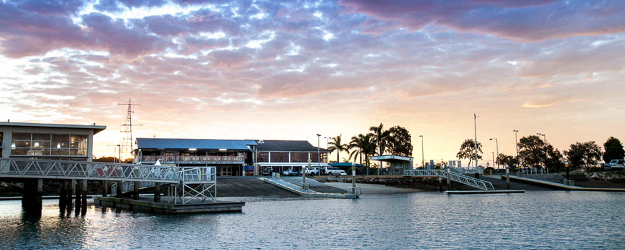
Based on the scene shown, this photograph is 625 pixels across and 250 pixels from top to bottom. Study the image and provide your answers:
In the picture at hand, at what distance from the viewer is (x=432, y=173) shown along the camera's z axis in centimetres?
7294

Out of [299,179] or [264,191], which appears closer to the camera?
[264,191]

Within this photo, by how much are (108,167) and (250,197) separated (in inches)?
759

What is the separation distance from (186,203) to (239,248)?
15.0 m

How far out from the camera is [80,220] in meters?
31.7

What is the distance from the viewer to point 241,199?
51.0 m

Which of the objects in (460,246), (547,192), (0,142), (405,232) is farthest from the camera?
(547,192)

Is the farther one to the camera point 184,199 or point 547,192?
point 547,192

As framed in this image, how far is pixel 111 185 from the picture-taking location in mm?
68188

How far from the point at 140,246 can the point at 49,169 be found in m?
17.4

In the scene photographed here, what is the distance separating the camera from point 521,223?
30344 millimetres

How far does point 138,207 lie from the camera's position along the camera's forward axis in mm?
38562

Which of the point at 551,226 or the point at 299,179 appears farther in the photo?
the point at 299,179

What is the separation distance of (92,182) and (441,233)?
59441 mm

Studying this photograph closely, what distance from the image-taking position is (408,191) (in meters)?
64.6

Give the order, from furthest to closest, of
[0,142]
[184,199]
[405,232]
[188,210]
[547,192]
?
[547,192]
[0,142]
[184,199]
[188,210]
[405,232]

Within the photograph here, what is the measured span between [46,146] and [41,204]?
53.7 ft

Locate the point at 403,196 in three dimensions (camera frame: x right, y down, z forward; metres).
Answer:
(10.92, 8.66, 54.59)

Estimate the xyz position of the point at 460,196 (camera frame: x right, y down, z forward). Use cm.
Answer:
(1814, 883, 5562)

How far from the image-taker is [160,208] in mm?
35844

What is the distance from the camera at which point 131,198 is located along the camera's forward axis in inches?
1770

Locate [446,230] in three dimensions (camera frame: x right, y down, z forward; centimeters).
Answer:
(818, 642, 2766)

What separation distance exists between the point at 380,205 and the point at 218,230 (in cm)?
2019
